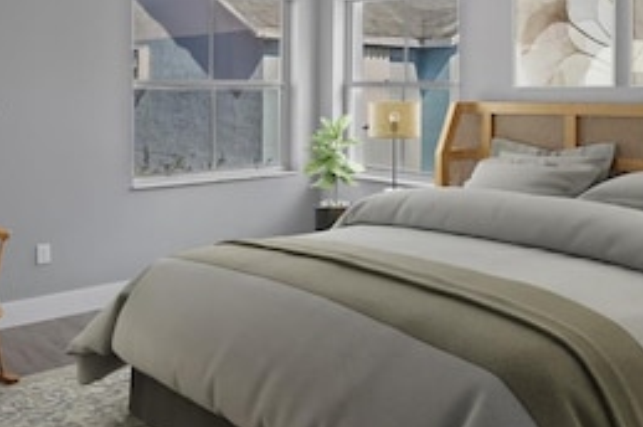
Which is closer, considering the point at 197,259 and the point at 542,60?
the point at 197,259

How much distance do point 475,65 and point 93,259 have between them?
249cm

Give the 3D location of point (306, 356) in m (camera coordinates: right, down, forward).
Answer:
(-0.03, 0.38, 2.30)

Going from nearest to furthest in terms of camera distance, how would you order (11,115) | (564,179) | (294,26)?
(564,179)
(11,115)
(294,26)

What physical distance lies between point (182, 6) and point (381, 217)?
256 cm

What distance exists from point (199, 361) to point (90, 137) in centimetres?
261

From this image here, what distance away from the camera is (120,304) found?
3.24 m

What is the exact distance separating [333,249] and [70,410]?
52.0 inches

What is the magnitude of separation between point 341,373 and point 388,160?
356 centimetres

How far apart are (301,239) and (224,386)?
2.59ft

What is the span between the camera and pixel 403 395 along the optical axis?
1994 mm

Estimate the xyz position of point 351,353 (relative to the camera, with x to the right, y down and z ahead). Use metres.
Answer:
(0.09, 0.36, 2.19)

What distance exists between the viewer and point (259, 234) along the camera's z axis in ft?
18.9

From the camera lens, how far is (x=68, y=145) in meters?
4.89

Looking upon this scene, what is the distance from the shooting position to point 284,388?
7.61 feet

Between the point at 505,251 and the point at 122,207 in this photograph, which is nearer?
the point at 505,251

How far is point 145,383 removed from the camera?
328cm

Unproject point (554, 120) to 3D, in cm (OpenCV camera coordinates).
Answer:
(124, -49, 416)

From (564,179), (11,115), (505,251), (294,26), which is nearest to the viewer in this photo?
(505,251)

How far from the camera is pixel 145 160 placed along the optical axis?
5408 millimetres

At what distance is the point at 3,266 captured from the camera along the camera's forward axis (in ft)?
15.7

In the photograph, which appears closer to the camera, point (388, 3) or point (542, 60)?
point (542, 60)

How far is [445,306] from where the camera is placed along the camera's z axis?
2.22m
